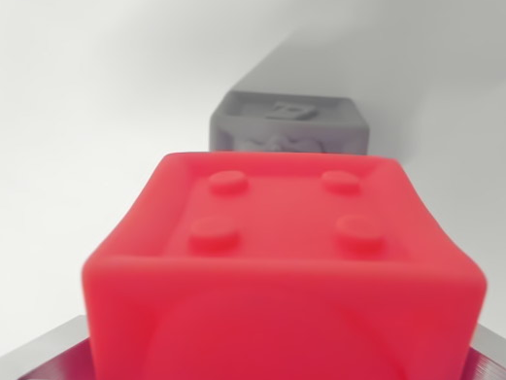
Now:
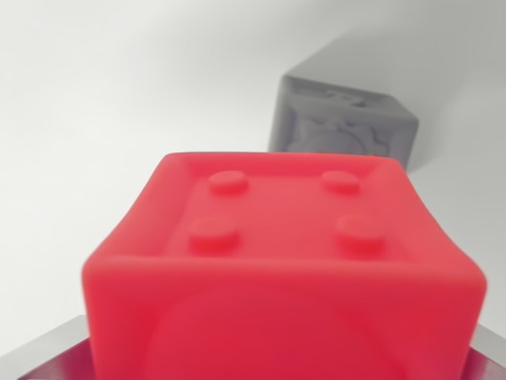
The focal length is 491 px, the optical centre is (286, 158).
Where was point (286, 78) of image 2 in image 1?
[231, 93]
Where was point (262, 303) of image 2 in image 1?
moved
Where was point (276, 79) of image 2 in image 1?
[219, 94]
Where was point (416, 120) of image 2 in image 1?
[367, 129]
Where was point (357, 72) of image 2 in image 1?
[310, 77]
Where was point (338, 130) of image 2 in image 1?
[283, 149]
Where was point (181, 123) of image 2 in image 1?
[127, 156]
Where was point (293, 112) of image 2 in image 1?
[229, 135]
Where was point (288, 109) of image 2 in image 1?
[222, 132]
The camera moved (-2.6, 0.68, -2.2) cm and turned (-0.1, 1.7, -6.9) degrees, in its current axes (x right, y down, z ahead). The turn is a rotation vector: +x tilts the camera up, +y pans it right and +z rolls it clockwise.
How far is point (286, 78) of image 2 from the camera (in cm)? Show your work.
Match in image 1: (231, 93)
Lens distortion: small
Without the rotation = (231, 93) rotated by (0.1, -1.7, 6.9) degrees = (225, 85)
Disparity in x = 225 - 286 = -61 px
Pixels from centre = 225 - 286 = -61 px
Depth = (focal length * move right - pixels from centre * move ahead) / disparity = (491 * (-2.6) - (-61) * (-2.2)) / (-61) = (-1276.6 - 134.2) / (-61) = -1410.8 / (-61) = 23.1 cm
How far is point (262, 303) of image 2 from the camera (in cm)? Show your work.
Match in image 1: it moved, so can't triangulate
Depth by eye ≈ 6.9 cm
